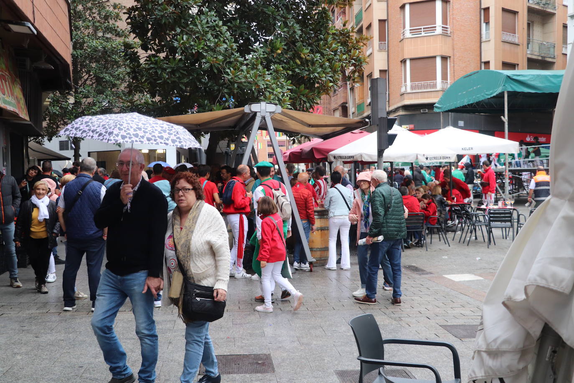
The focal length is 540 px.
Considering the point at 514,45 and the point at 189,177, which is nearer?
the point at 189,177

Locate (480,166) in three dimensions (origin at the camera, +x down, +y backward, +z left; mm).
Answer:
(-1373, -29578, -10515)

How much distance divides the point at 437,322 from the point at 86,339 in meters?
4.04

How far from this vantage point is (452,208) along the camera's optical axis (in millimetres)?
15125

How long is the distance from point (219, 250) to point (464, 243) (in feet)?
34.4

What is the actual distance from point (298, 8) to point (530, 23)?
28.5 metres

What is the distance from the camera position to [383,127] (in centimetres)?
939

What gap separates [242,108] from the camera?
9.98 meters

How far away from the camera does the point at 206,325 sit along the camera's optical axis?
13.9 ft

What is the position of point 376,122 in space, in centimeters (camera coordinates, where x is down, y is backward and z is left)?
(-118, -938, -154)

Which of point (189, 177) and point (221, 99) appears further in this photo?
point (221, 99)

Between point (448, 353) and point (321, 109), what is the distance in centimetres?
2920

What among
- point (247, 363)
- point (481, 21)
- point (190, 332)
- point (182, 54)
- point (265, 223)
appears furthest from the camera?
point (481, 21)

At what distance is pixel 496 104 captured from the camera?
2725cm

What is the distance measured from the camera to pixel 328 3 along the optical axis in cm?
1424

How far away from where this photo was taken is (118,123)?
5.11m

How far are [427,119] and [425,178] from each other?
1254 centimetres

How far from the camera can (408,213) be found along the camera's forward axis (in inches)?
485

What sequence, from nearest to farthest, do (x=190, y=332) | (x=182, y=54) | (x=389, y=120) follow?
(x=190, y=332), (x=389, y=120), (x=182, y=54)

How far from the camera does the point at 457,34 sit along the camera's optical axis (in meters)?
33.9

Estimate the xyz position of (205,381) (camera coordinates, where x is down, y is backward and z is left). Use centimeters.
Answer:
(154, -441, 66)

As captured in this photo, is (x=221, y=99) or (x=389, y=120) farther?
(x=221, y=99)

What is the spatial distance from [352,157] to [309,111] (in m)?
3.21
